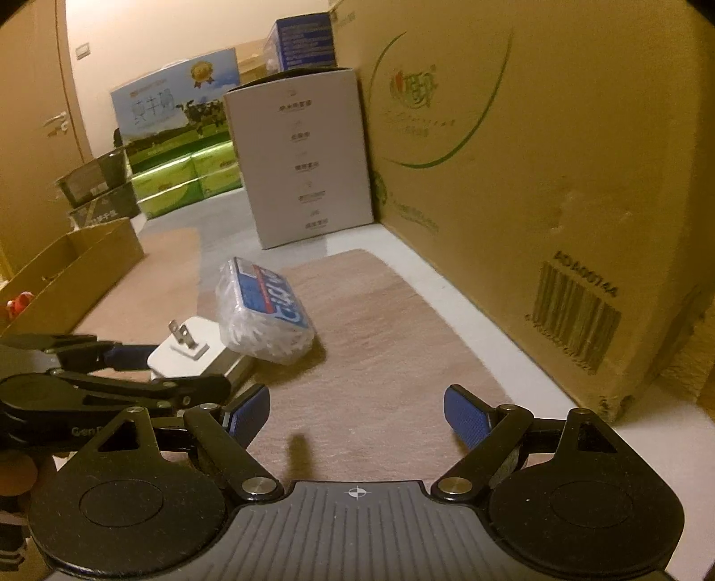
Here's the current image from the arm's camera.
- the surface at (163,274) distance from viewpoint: 0.352 meters.
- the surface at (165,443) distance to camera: 0.080 meters.
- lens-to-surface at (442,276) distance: 0.271 meters.
